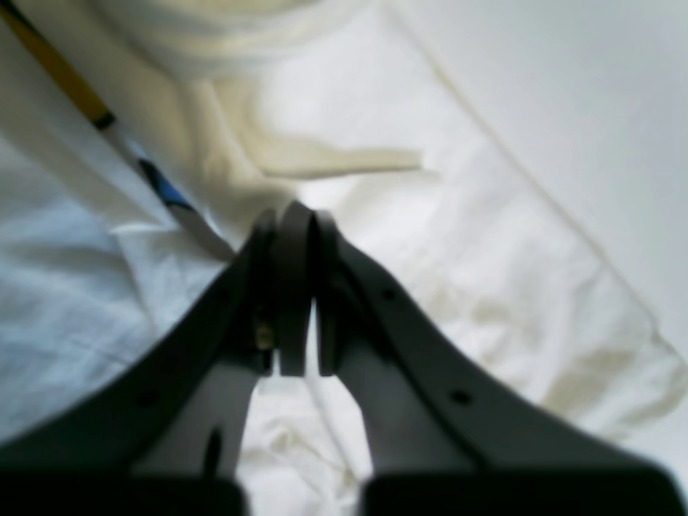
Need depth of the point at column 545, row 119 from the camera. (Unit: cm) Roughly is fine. 16 centimeters.
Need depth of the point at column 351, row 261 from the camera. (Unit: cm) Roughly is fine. 9 centimeters.
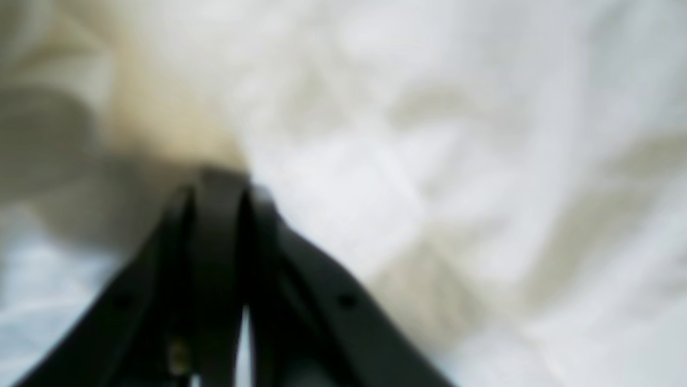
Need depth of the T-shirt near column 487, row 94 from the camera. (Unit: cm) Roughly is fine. 17 centimeters.
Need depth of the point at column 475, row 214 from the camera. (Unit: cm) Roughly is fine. 18 centimeters.
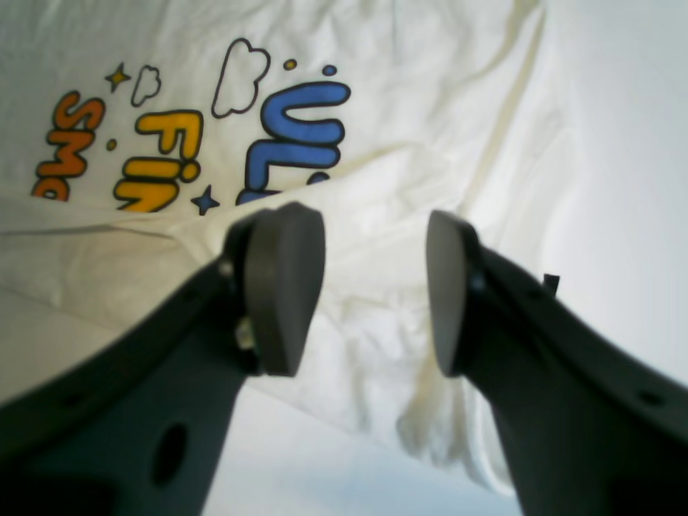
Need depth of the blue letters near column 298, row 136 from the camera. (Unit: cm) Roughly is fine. 28 centimeters.
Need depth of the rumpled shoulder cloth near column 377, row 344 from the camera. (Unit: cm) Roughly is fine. 23 centimeters.
